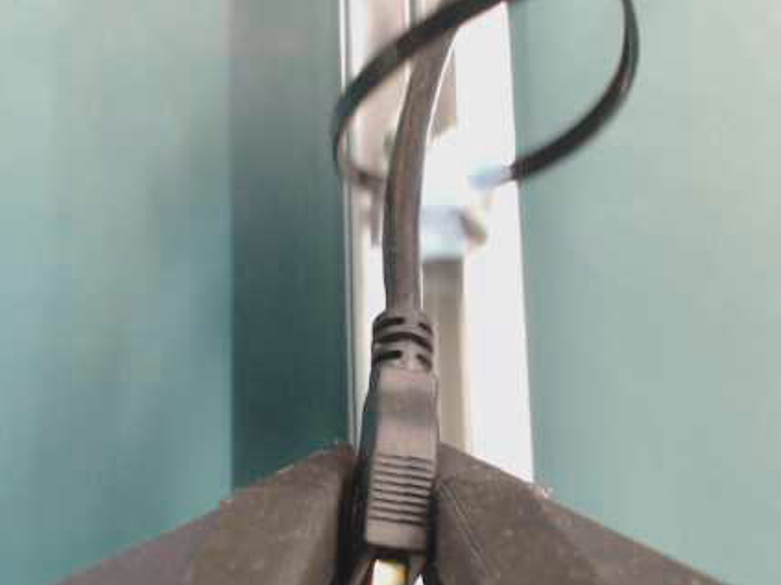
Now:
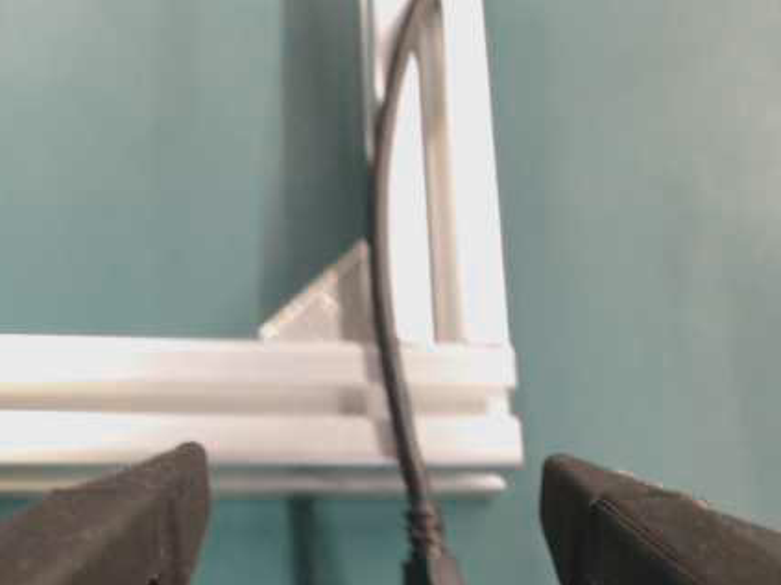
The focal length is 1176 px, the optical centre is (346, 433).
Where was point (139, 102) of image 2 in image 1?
[9, 428]
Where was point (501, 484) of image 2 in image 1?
out of view
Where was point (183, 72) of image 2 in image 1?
[75, 374]
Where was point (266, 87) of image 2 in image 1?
[200, 393]
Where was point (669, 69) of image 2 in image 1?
out of view
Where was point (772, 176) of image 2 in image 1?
out of view
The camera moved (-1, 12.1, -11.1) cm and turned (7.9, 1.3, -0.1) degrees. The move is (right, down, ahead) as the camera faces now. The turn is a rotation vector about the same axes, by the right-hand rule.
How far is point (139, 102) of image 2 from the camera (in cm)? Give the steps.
Same point in image 1: (9, 428)
Lens distortion: small
Without the rotation = (9, 428) rotated by (-7.9, -1.3, 0.1) degrees = (-23, 591)
Disparity in y = 591 - 102 = 489 px
Pixels from centre = 591 - 433 = 158 px
Depth = (focal length × move down - pixels from centre × move ahead) / disparity = (1176 × 12.1 - 158 × (-11.1)) / 489 = (14229.6 - (-1753.8)) / 489 = 15983.4 / 489 = 32.7 cm
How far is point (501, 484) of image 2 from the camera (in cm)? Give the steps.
Same point in image 1: out of view, so can't triangulate
Depth by eye ≈ 29.0 cm
